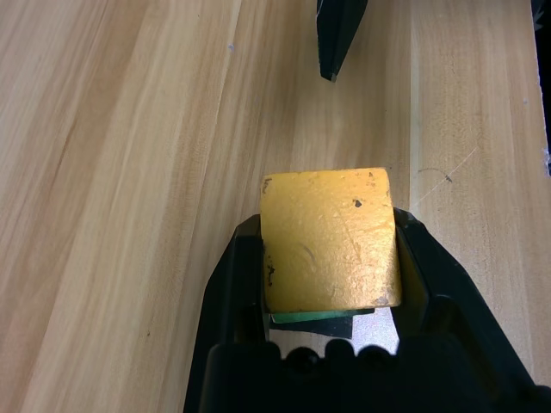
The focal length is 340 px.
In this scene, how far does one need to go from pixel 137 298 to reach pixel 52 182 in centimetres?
11.0

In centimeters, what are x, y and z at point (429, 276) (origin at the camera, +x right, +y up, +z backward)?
(3.8, -1.7, -8.4)

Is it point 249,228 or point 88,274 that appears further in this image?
point 88,274

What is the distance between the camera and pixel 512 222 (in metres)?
0.22

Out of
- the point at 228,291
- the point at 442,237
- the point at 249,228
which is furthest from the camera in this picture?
the point at 442,237

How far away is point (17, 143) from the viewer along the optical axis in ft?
0.84

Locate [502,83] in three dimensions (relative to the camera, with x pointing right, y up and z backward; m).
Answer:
(0.167, 0.092, -0.248)

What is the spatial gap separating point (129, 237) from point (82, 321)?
60mm

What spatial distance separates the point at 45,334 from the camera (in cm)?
21.6

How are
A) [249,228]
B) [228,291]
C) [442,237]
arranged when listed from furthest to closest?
1. [442,237]
2. [249,228]
3. [228,291]

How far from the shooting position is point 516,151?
232mm

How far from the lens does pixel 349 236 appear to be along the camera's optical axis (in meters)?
0.10

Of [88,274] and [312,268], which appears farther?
[88,274]

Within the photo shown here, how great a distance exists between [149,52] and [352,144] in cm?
18.0

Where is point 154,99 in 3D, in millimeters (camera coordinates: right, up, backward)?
(-94, 85, -263)

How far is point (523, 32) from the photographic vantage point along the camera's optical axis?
259 mm

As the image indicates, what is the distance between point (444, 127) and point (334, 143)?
7.9cm

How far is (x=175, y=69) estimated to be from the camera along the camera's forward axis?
0.27 meters

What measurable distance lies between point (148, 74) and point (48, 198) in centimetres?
12.0

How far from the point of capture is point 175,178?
0.802 feet

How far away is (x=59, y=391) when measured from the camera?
0.673 feet

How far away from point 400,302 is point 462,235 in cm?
14.8

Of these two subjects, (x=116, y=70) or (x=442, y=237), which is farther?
(x=116, y=70)
